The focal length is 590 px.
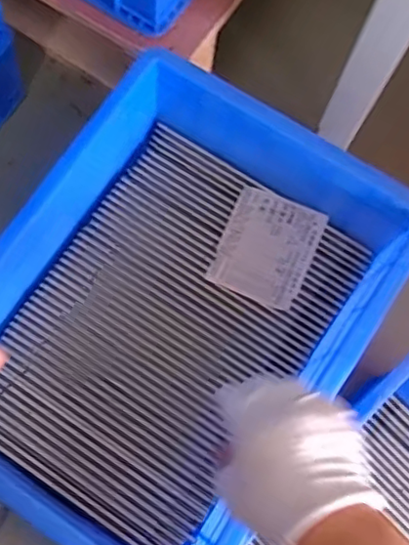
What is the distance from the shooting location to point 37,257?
1.791 feet

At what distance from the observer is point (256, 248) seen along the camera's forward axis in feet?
1.940

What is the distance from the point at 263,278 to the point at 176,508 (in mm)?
231

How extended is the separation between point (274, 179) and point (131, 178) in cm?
14.3

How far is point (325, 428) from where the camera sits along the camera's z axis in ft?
1.249

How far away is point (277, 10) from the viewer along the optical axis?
2.771ft

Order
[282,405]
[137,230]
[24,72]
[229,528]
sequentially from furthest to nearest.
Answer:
[24,72] → [137,230] → [229,528] → [282,405]

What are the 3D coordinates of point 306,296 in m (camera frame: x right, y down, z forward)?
(0.097, 0.025, 0.586)

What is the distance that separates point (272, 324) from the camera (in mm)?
571

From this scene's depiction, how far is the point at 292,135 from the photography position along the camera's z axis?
57.7cm

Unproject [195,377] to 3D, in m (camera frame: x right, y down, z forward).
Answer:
(-0.008, 0.100, 0.554)

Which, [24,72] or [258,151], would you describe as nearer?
[258,151]

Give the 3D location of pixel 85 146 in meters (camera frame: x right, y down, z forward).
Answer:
(-0.107, -0.112, 0.535)

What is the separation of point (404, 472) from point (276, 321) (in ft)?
0.798

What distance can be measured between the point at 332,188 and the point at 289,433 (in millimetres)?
281

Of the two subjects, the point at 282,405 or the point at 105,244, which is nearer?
the point at 282,405

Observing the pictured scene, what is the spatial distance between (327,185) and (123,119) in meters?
0.199

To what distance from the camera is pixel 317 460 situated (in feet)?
1.181

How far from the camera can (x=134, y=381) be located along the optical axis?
21.68 inches

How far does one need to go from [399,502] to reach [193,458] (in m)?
0.269

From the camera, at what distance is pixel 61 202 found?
538 millimetres

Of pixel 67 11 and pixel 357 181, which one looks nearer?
pixel 357 181

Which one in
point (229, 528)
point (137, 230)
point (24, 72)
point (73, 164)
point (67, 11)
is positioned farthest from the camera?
point (24, 72)
